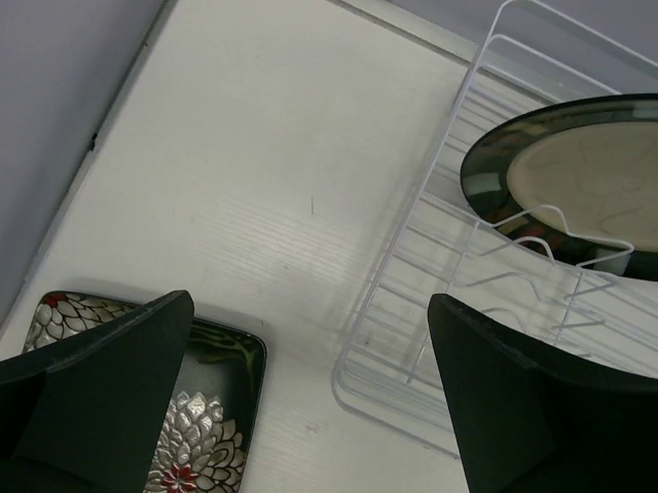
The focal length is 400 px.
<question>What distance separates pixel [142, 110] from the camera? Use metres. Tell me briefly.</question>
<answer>The distance from the camera to pixel [142, 110] is 0.361 metres.</answer>
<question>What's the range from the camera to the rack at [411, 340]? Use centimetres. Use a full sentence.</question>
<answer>From the viewpoint of this photo, the rack at [411, 340] is 36.5 centimetres away.</answer>
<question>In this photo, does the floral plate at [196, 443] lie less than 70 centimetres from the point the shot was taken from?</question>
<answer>yes</answer>
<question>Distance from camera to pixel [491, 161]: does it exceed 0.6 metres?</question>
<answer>no</answer>
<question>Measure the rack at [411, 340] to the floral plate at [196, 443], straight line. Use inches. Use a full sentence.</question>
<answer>A string stretched from the rack at [411, 340] to the floral plate at [196, 443] would measure 8.1 inches.</answer>
